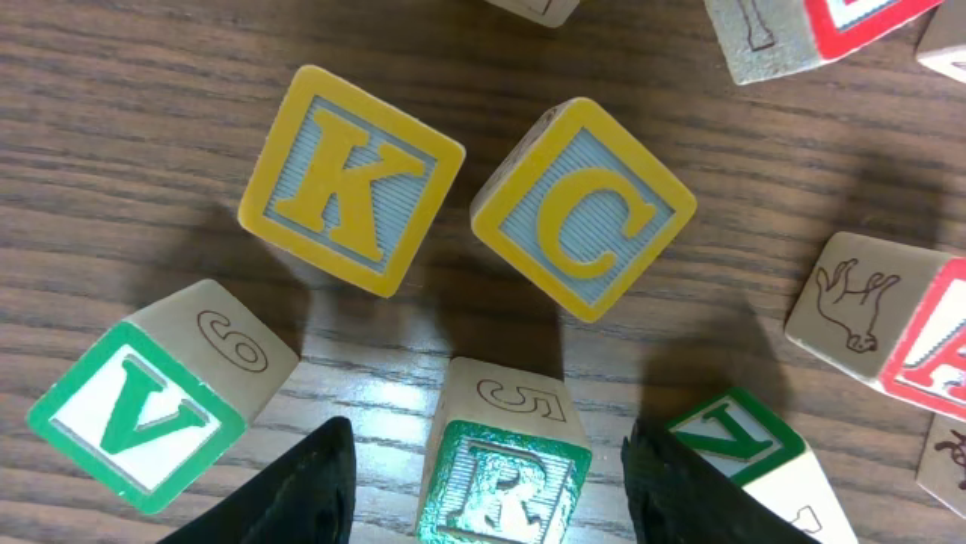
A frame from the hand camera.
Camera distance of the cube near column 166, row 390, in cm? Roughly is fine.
9 cm

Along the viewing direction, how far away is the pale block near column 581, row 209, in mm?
85 mm

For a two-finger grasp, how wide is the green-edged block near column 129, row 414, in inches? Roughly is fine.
1 in

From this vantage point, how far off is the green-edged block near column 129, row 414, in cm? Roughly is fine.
9 cm

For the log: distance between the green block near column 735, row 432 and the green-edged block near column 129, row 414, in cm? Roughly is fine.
13 cm

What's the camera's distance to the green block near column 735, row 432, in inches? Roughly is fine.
4 in

